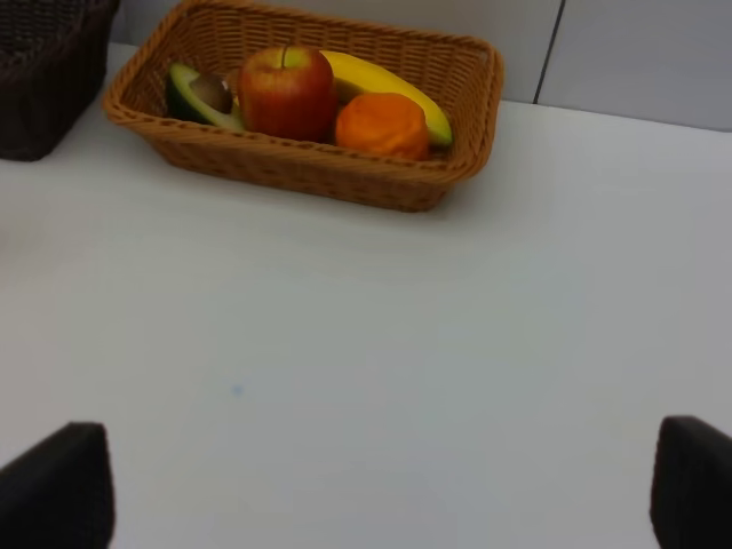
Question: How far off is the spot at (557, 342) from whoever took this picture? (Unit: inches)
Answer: 18.7 in

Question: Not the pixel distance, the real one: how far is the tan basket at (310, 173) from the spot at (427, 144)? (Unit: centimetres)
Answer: 9.2 cm

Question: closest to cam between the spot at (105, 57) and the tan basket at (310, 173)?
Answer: the tan basket at (310, 173)

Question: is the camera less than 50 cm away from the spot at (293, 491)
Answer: yes

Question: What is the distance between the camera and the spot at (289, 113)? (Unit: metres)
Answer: 0.528 m

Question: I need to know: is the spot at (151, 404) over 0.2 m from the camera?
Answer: yes

